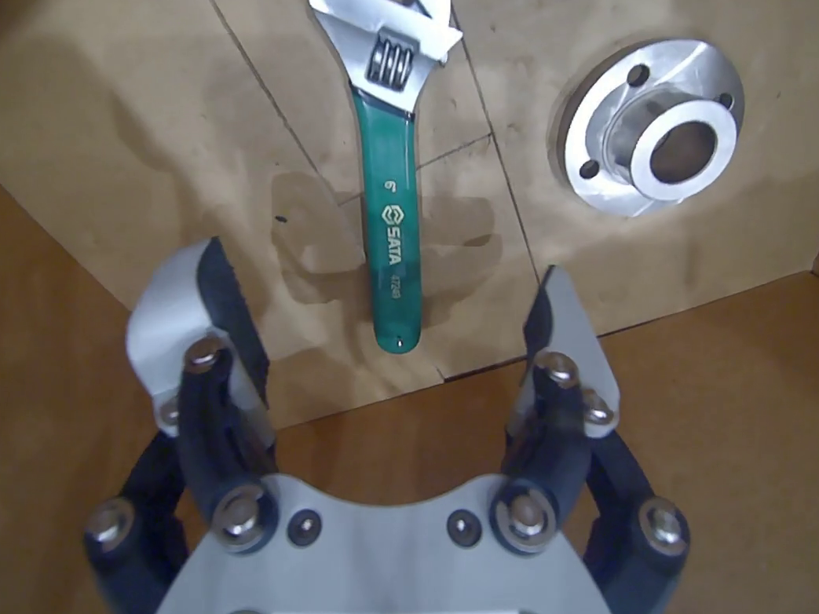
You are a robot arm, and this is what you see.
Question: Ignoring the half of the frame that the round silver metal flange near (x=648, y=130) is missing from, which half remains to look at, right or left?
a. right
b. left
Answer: a.

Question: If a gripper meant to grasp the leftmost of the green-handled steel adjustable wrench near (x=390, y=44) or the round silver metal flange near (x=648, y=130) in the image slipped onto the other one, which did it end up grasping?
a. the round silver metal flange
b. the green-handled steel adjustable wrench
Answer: a.

